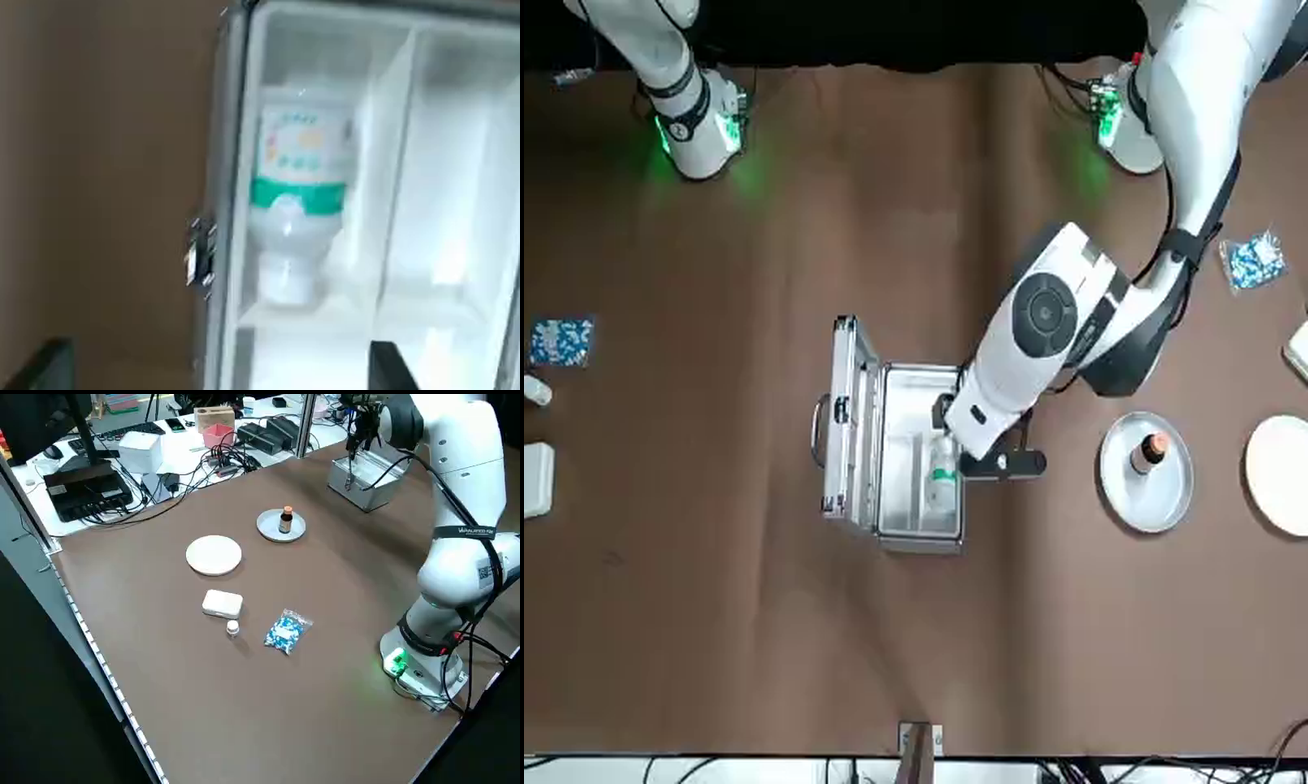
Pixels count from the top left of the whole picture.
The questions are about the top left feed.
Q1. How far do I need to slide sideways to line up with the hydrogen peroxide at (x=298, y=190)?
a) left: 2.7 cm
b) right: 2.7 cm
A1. b

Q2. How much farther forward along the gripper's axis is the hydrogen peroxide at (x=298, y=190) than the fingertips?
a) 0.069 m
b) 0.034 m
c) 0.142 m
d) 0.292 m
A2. a

